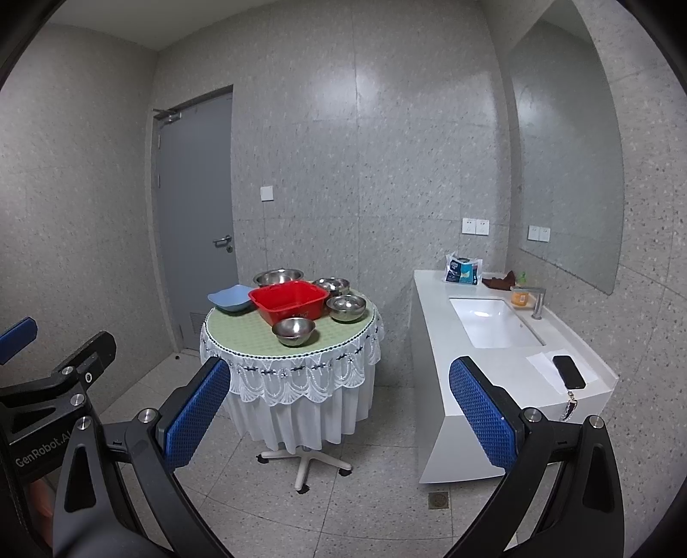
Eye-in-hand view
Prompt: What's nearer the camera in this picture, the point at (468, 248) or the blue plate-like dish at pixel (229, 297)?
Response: Of the point at (468, 248) and the blue plate-like dish at pixel (229, 297), nearest the camera position is the blue plate-like dish at pixel (229, 297).

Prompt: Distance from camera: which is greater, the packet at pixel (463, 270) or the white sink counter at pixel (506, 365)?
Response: Out of the packet at pixel (463, 270) and the white sink counter at pixel (506, 365), the one further from the camera is the packet.

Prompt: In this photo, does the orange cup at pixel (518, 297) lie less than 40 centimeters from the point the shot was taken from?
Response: nope

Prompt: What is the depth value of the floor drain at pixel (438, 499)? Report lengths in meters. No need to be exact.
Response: The estimated depth of the floor drain at pixel (438, 499) from the camera is 0.90 meters.

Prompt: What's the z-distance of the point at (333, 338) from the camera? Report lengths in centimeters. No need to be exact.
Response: The camera is separated from the point at (333, 338) by 72 centimeters.

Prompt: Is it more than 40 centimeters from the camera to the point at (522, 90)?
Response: yep

